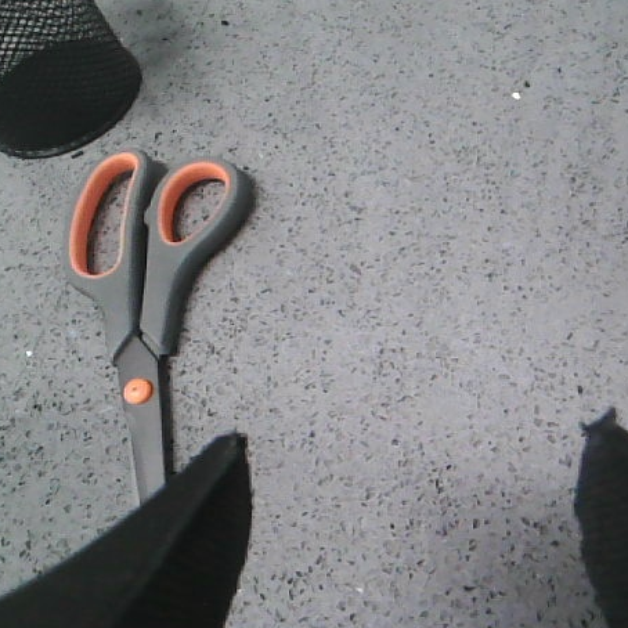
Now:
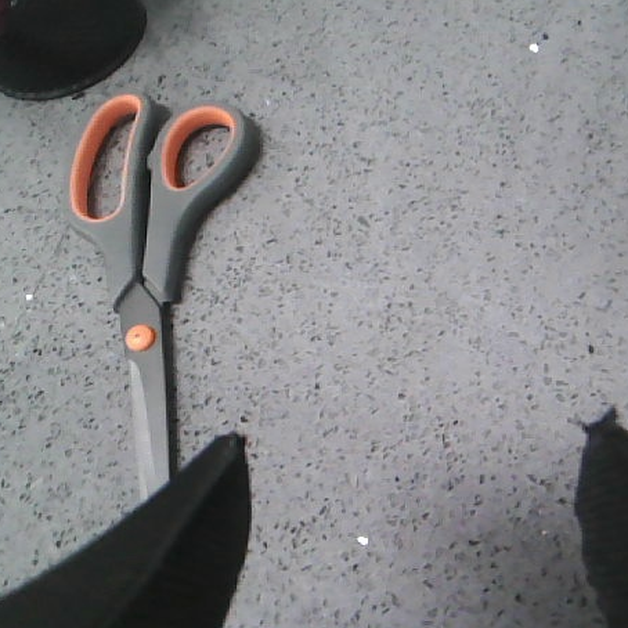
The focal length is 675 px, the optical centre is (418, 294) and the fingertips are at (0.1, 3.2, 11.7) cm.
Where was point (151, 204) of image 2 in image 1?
[148, 258]
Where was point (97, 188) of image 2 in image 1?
[96, 244]
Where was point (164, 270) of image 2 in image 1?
[161, 323]
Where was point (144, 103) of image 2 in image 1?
[141, 159]
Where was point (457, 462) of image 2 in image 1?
[451, 507]
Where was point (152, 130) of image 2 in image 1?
[149, 186]
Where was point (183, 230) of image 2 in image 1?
[179, 283]
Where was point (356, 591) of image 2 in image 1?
out of view
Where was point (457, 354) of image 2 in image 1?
[449, 398]
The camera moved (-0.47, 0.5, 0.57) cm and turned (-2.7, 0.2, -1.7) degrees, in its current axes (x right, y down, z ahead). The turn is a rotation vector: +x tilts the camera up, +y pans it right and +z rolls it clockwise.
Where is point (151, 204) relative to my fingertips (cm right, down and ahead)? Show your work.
Same point in image 1: (148, 258)
Lens distortion: small
With the camera's turn undone = (148, 258) rotated by (2.7, -0.2, 1.7) degrees = (146, 218)
Disparity in y = 218 - 204 = 14 px
Pixels from centre = 218 - 294 = -76 px
Depth = (focal length * move down - pixels from centre * move ahead) / disparity = (675 * 0.5 - (-76) * 0.57) / 14 = (337.5 - (-43.32)) / 14 = 380.82 / 14 = 27.2 cm
Right of the camera = (x - centre x) * depth / focal length = (151 - 418) * 27.2 / 675 = -10.8 cm
Down from the camera = (y - centre y) * depth / focal length = (204 - 294) * 27.2 / 675 = -3.6 cm
From the fingertips = (right, down, depth) - fingertips = (-10.8, -3.6, 27.2) - (0.1, 3.2, 11.7) = (-10.9, -6.8, 15.5) cm
Between the fingers? no
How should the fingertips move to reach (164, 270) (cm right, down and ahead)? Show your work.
Same point in image 1: (161, 323)
Lens distortion: small
With the camera's turn undone = (161, 323) rotated by (2.7, -0.2, 1.7) degrees = (158, 284)
Disparity in y = 284 - 270 = 14 px
Pixels from centre = 284 - 294 = -10 px
Depth = (focal length * move down - pixels from centre * move ahead) / disparity = (675 * 0.5 - (-10) * 0.57) / 14 = (337.5 - (-5.7)) / 14 = 343.2 / 14 = 24.5 cm
Right of the camera = (x - centre x) * depth / focal length = (164 - 418) * 24.5 / 675 = -9.2 cm
Down from the camera = (y - centre y) * depth / focal length = (270 - 294) * 24.5 / 675 = -0.9 cm
From the fingertips = (right, down, depth) - fingertips = (-9.2, -0.9, 24.5) - (0.1, 3.2, 11.7) = (-9.3, -4.1, 12.8) cm
Between the fingers? no
